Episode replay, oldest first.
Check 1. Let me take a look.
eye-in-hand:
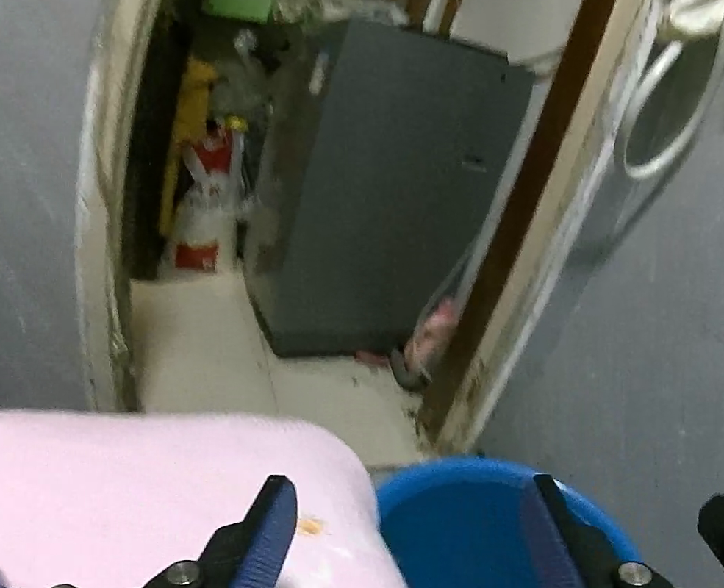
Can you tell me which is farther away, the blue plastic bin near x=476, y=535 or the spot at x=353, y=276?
Of the blue plastic bin near x=476, y=535 and the spot at x=353, y=276, the more distant from the viewpoint is the spot at x=353, y=276.
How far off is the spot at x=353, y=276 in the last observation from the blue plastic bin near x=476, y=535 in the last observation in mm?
The direct distance between the blue plastic bin near x=476, y=535 in the last observation and the spot at x=353, y=276 in the last observation works out to 757 mm.
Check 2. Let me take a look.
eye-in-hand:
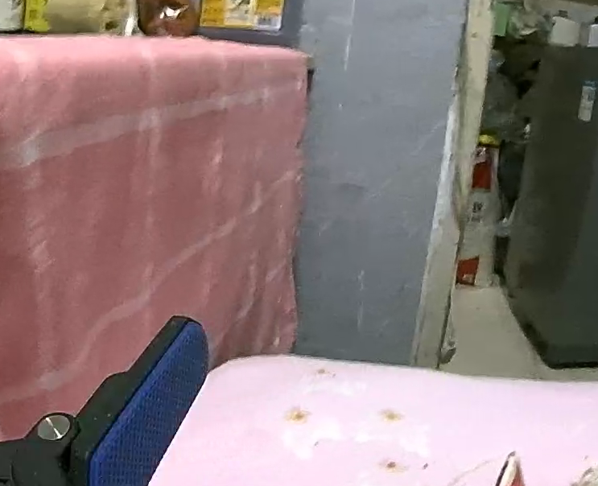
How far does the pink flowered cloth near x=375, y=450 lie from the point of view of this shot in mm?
The photo places the pink flowered cloth near x=375, y=450 at a depth of 312 mm.
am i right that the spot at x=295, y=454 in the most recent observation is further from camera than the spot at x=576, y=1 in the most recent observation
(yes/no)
No
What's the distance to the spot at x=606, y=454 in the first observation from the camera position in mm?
The distance between the camera and the spot at x=606, y=454 in the first observation comes out to 698 mm.
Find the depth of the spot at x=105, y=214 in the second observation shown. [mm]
The camera is separated from the spot at x=105, y=214 in the second observation shown by 238 mm.
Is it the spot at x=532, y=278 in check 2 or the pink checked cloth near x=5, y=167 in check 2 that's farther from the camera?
Of the spot at x=532, y=278 in check 2 and the pink checked cloth near x=5, y=167 in check 2, the one farther from the camera is the spot at x=532, y=278 in check 2.
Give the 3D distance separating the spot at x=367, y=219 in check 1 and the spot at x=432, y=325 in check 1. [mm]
The straight-line distance between the spot at x=367, y=219 in check 1 and the spot at x=432, y=325 in check 1 is 339 mm.
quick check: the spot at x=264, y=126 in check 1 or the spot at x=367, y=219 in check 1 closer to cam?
Looking at the spot at x=264, y=126 in check 1 and the spot at x=367, y=219 in check 1, what sits nearer the lens is the spot at x=367, y=219 in check 1.
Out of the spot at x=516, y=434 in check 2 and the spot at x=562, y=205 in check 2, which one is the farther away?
Of the pair the spot at x=516, y=434 in check 2 and the spot at x=562, y=205 in check 2, the one farther out is the spot at x=562, y=205 in check 2.
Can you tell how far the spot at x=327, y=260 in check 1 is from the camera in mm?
The spot at x=327, y=260 in check 1 appears at a camera distance of 1053 mm.
